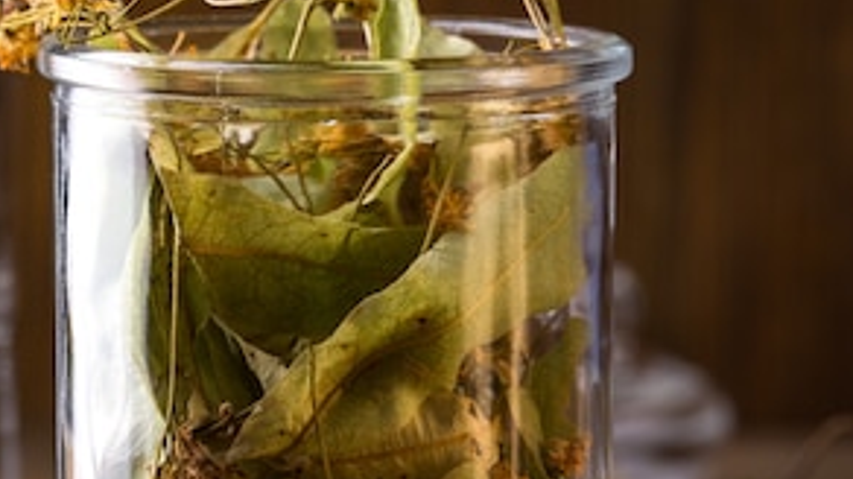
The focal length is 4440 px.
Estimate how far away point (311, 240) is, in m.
0.729
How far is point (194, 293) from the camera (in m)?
0.734
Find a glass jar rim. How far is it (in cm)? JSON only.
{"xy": [354, 74], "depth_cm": 72.6}
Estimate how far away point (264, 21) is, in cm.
77.8
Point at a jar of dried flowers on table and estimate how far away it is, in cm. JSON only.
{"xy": [322, 375], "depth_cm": 72.6}
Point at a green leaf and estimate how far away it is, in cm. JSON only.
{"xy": [425, 334], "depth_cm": 73.2}
